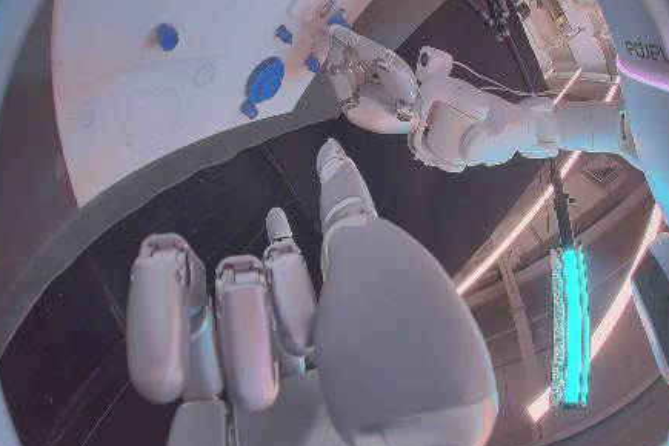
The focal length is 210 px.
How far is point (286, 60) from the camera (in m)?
0.254
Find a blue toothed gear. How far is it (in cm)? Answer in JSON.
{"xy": [263, 82], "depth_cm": 23.1}
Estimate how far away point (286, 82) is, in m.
0.304
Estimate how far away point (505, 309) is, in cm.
214.8
